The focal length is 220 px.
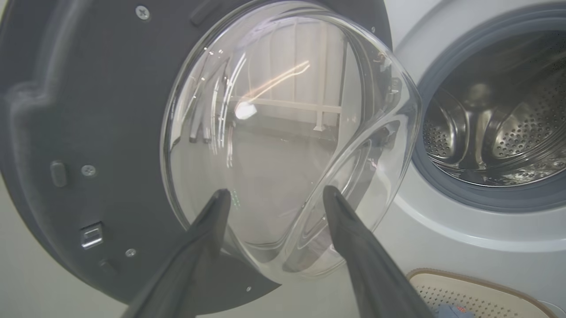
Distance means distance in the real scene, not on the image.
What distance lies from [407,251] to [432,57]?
432 mm

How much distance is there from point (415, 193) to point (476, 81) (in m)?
0.235

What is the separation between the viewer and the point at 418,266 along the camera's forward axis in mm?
525

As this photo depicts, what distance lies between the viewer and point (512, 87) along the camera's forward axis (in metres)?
0.325

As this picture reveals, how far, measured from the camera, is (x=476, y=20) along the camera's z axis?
1.028 feet

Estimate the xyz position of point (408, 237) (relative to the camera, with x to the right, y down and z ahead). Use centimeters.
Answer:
(30.0, 16.4, 51.1)

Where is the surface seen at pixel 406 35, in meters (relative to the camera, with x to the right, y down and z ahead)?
(0.208, -0.227, 0.356)

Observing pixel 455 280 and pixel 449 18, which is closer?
pixel 449 18

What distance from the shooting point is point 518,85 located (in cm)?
32.1

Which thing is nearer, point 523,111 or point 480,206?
point 523,111

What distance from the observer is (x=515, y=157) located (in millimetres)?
372

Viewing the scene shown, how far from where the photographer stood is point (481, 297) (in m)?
0.445

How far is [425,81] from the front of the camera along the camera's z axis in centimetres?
37.9

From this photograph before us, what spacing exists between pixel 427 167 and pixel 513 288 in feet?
1.010

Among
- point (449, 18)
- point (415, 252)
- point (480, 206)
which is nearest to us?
point (449, 18)

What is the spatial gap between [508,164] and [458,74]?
0.640ft

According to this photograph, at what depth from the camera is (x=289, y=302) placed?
53.8cm

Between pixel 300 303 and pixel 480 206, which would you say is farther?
pixel 300 303

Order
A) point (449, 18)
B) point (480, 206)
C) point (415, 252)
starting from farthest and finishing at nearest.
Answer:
1. point (415, 252)
2. point (480, 206)
3. point (449, 18)

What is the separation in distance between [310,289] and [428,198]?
0.366 metres

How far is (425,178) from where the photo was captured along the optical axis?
45.1 cm

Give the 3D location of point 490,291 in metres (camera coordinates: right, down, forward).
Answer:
(0.436, 0.257, 0.432)

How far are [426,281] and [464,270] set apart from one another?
3.41 inches
